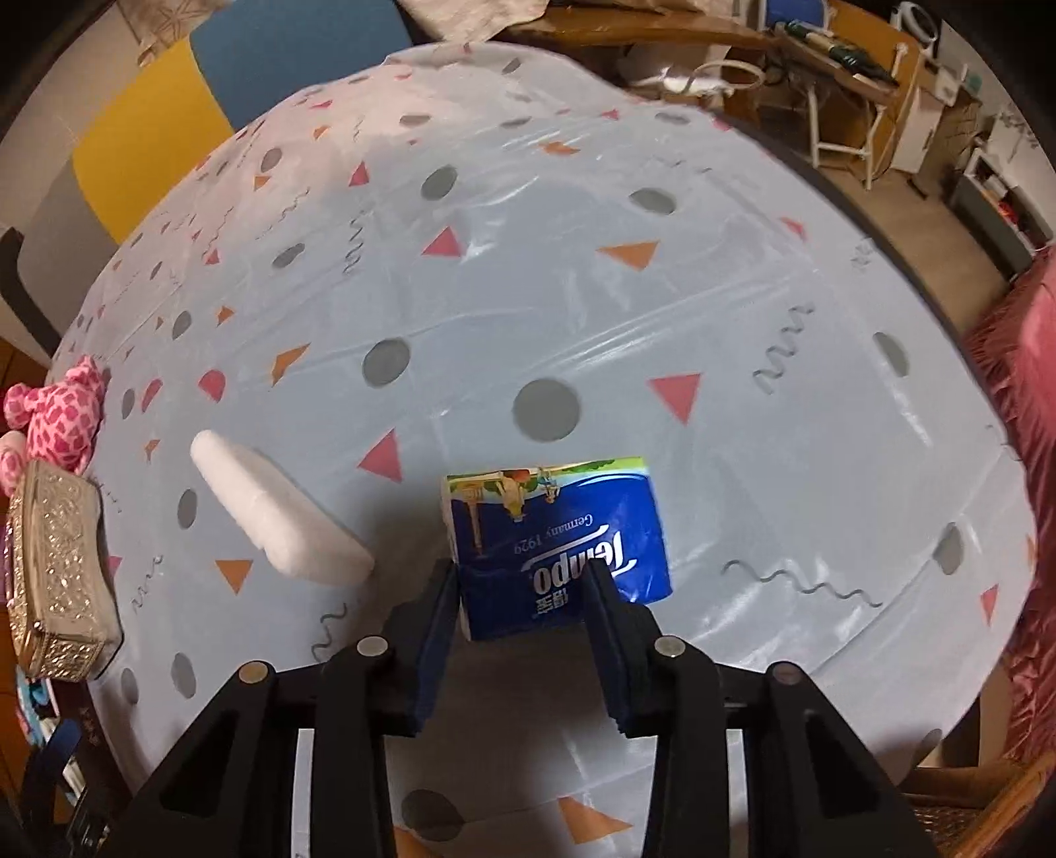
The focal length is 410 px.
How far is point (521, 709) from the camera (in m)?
0.148
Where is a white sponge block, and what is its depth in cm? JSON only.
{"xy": [281, 515], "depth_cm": 13.3}
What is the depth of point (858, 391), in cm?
16.1
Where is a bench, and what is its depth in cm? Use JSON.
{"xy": [594, 317], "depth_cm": 20.2}
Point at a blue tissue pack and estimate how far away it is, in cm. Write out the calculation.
Location: (558, 538)
Endpoints: (452, 560), (662, 527)
Span in pixels = √((662 − 452)² + (560 − 527)²) = 213 px
Physical span ≈ 7.2 cm
Depth = focal length × physical span / span in pixels = 410 × 7.2 / 213 = 13.9 cm
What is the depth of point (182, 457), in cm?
23.2
